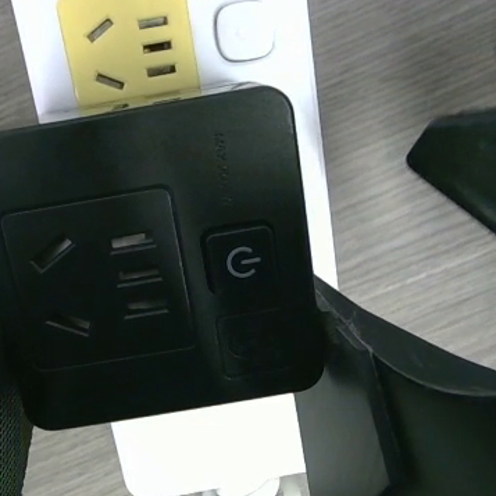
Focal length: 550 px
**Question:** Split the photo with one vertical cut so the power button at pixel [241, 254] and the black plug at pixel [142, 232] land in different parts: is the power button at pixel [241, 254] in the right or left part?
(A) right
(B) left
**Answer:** (A) right

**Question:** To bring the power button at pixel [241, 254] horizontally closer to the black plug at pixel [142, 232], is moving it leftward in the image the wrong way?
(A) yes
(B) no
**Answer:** (B) no

